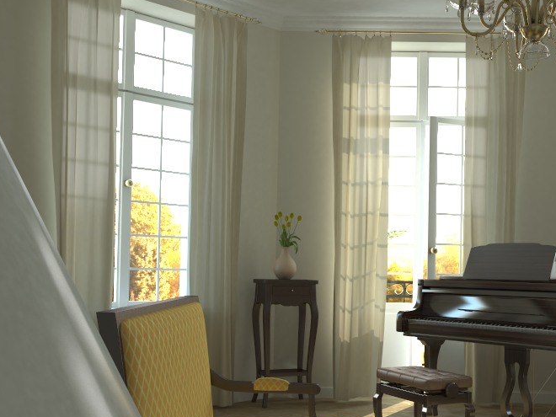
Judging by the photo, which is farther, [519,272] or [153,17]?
[153,17]

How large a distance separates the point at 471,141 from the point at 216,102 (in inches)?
92.9

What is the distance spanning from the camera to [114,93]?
5896 millimetres

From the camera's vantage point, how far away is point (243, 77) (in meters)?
6.71

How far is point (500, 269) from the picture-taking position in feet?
17.6

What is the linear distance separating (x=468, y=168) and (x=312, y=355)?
2238mm

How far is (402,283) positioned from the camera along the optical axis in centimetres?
730

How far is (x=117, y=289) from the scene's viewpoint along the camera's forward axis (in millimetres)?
6342

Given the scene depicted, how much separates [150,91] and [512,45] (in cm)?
333

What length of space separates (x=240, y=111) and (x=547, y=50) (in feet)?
12.6

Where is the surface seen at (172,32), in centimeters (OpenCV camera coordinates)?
(-94, -157, 685)

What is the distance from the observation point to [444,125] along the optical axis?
7.16 metres

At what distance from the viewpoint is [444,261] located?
23.2 feet

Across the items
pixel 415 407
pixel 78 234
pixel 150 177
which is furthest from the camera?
pixel 150 177

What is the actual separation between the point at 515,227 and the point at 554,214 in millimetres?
385

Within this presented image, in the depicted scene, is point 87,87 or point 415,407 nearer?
point 415,407

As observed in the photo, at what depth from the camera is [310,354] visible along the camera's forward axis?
21.7ft

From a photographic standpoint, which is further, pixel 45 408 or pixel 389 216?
pixel 389 216

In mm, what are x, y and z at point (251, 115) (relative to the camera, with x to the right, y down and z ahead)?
(-242, -853, 6991)

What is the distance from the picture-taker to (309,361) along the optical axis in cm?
663

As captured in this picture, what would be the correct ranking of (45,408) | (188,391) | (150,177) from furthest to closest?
(150,177)
(188,391)
(45,408)

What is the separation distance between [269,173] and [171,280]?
4.49 feet

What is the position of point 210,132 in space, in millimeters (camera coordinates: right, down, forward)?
(-575, -643, 6459)
